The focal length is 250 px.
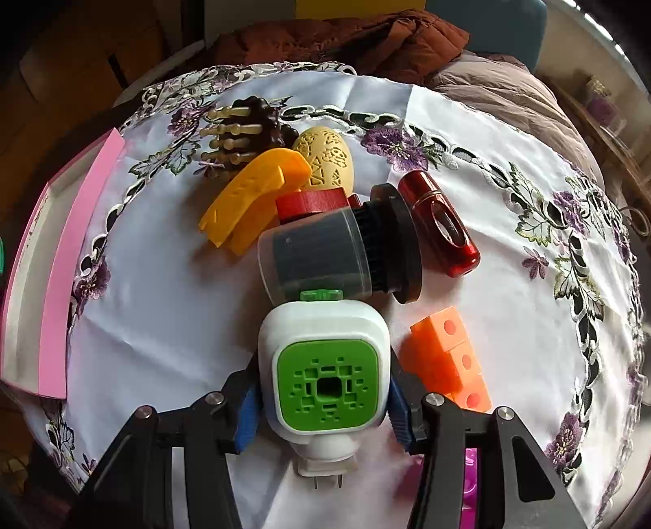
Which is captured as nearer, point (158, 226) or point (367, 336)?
point (367, 336)

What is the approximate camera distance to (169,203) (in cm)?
15.7

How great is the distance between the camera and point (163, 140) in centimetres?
19.8

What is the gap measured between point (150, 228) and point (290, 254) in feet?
0.422

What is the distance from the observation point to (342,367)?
0.082 m

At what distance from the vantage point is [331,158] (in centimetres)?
13.8

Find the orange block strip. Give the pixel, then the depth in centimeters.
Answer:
[452, 358], 10.1 centimeters

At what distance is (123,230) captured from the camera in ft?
0.489

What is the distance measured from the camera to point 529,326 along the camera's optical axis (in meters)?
0.126

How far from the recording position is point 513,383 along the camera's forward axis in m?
0.114

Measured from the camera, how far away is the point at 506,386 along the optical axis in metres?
0.113

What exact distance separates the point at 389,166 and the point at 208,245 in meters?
0.139

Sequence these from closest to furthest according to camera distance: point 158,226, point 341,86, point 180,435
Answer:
point 180,435, point 158,226, point 341,86

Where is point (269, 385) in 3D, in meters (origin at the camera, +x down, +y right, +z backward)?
(0.036, -0.019, -0.081)

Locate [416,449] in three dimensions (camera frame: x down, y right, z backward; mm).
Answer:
(52, 29, -63)

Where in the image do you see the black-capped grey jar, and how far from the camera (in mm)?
(326,252), 98 mm

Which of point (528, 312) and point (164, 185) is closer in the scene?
point (528, 312)

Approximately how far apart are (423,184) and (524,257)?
97 mm

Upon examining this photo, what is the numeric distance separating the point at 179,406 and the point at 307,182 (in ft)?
0.474
